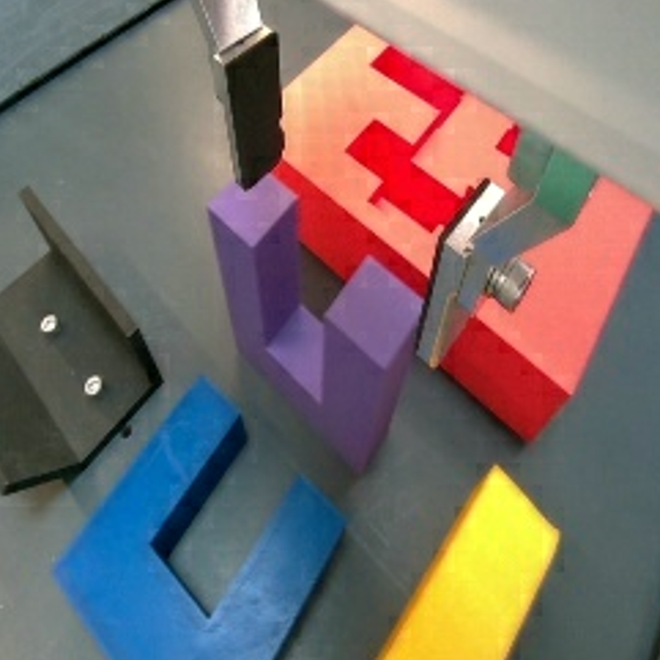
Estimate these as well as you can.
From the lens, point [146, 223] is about 13 in away.
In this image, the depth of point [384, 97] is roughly 12 in.
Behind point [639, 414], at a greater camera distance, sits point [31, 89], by 4 in.
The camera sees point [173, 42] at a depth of 16 in.
